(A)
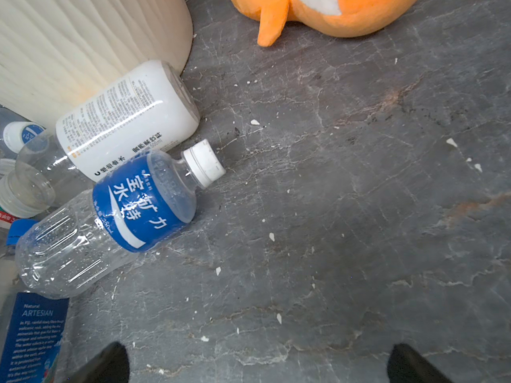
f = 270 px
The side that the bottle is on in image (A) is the left.
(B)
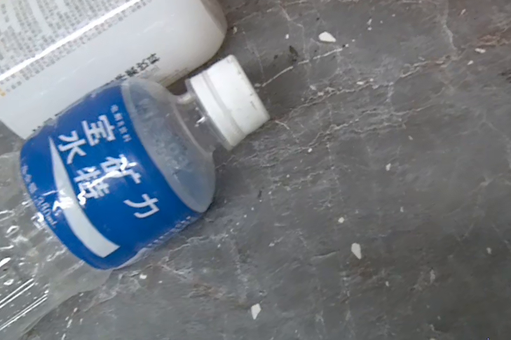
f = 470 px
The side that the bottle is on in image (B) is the left.
